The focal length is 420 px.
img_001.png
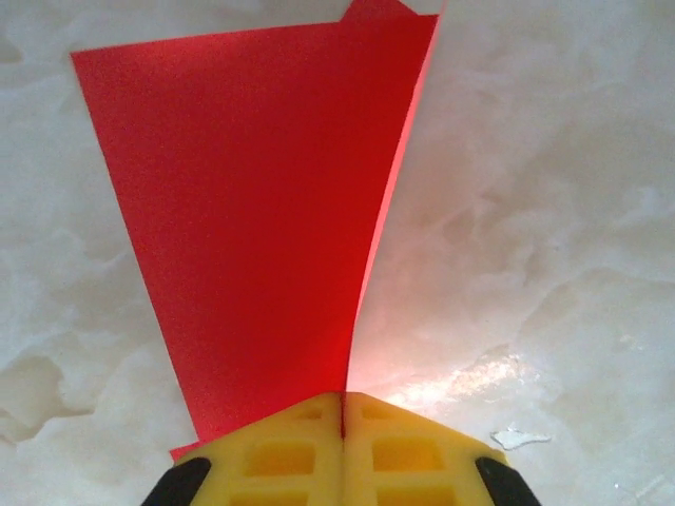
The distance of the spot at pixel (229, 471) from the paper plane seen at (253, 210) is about 74 mm.
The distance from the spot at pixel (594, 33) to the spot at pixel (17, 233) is 171 mm.
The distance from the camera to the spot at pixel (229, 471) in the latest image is 60 mm.
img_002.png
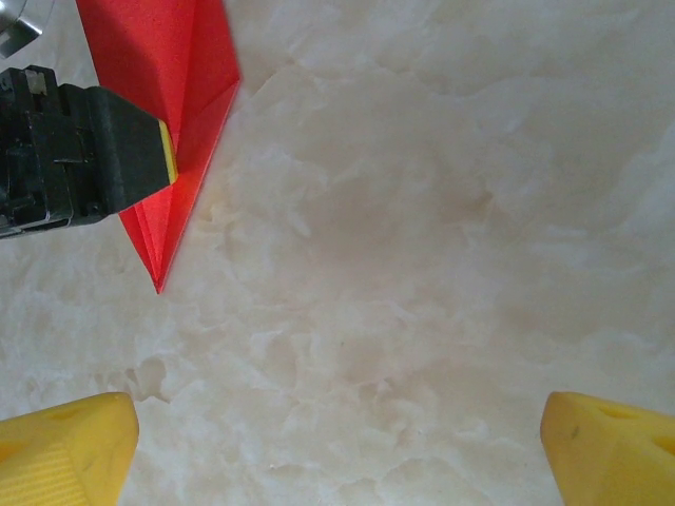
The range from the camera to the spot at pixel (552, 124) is 153 mm.
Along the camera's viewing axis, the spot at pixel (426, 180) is 177 mm out.
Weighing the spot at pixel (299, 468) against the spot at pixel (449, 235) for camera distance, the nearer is the spot at pixel (449, 235).
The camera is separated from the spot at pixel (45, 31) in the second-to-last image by 114 mm.
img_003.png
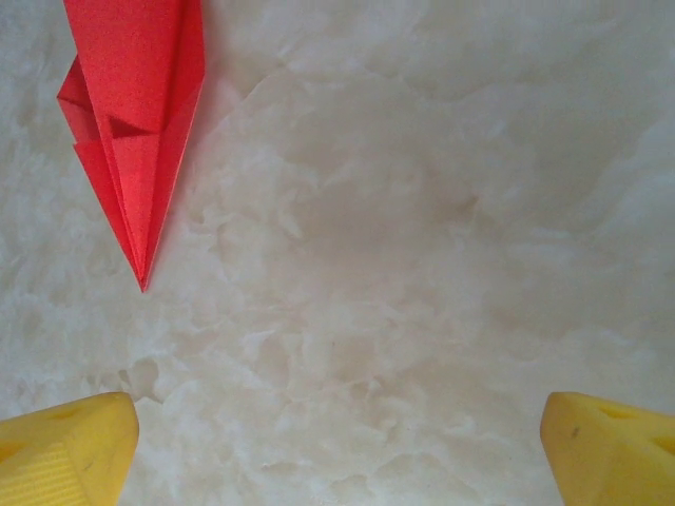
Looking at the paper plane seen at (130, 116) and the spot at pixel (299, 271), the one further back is the paper plane seen at (130, 116).
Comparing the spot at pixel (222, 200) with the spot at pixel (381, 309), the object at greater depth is the spot at pixel (222, 200).
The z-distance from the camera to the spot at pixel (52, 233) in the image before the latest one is 333 mm.
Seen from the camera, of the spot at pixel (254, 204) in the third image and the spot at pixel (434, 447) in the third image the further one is the spot at pixel (254, 204) in the third image.
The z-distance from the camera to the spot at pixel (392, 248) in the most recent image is 183 mm.
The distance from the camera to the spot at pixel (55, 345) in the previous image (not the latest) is 316 mm.
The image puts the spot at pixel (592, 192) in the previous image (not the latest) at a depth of 145 mm.
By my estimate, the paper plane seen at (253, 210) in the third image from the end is 119 mm from the camera.
